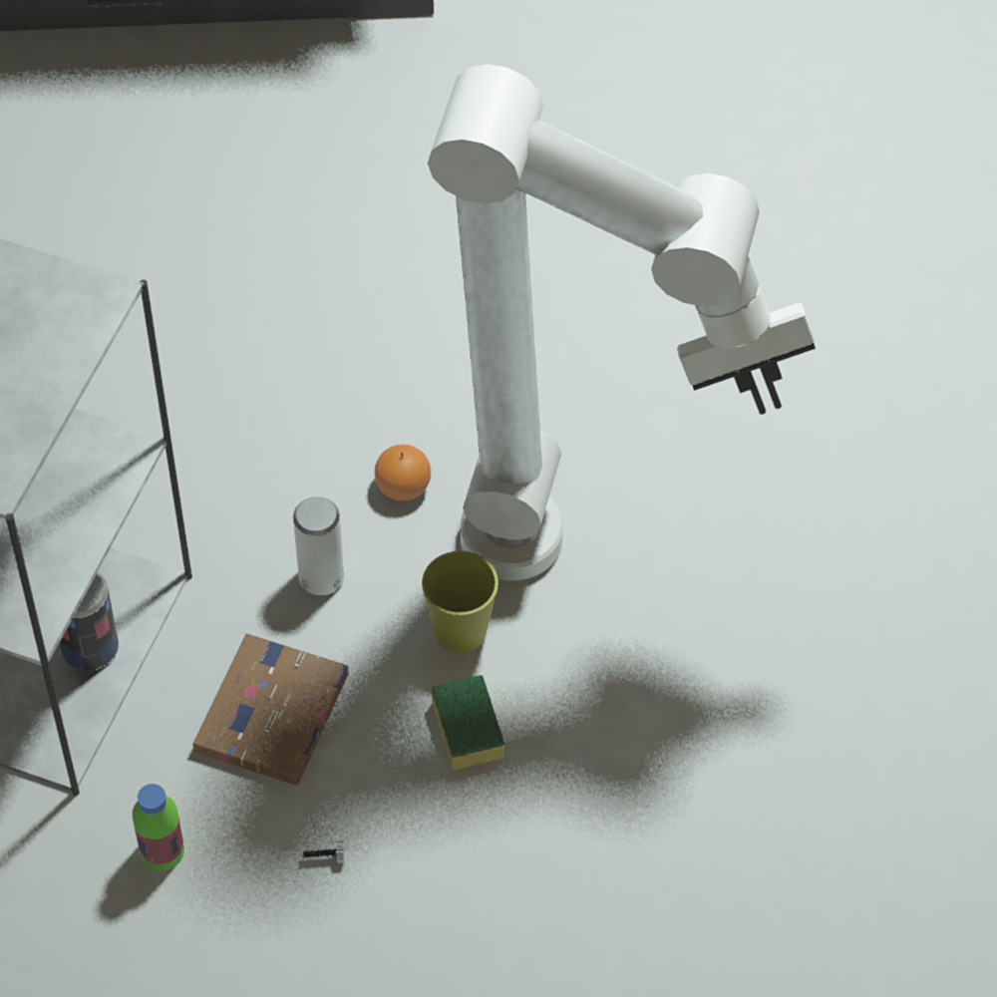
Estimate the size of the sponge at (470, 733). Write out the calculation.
True size ≈ 9.8 cm
Endpoints: (455, 681), (480, 763)
Apparent size = √((480 − 455)² + (763 − 681)²) = 86 px
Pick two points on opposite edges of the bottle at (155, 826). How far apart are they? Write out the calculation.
True size ≈ 4.9 cm
Endpoints: (135, 831), (179, 822)
Apparent size = √((179 − 135)² + (831 − 822)²) = 45 px
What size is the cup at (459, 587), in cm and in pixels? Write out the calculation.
True size ≈ 11.9 cm
Endpoints: (459, 550), (459, 652)
Apparent size = 652 − 550 = 102 px
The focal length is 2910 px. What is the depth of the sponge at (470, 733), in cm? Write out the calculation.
Depth = focal length × true size / apparent size = 2910 × 9.8 / 86 = 331.6 cm
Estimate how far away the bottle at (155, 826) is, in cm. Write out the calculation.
Depth = focal length × true size / apparent size = 2910 × 4.9 / 45 = 316.9 cm
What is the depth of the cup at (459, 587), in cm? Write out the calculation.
Depth = focal length × true size / apparent size = 2910 × 11.9 / 102 = 339.5 cm
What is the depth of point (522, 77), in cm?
283.5
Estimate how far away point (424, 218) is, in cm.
369.6
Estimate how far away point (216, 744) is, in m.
3.240
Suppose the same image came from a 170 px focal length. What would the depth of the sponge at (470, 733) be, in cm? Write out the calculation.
Depth = focal length × true size / apparent size = 170 × 9.8 / 86 = 19.4 cm
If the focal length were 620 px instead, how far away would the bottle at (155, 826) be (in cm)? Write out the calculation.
Depth = focal length × true size / apparent size = 620 × 4.9 / 45 = 67.5 cm
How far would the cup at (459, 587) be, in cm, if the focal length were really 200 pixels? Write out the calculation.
Depth = focal length × true size / apparent size = 200 × 11.9 / 102 = 23.3 cm
